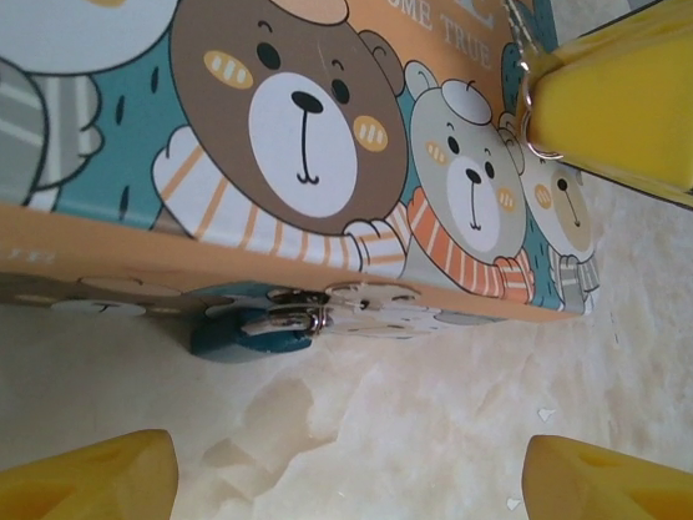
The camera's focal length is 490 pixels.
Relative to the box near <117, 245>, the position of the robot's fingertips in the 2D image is lower.
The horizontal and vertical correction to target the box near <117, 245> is 3 cm to the left and 5 cm up.
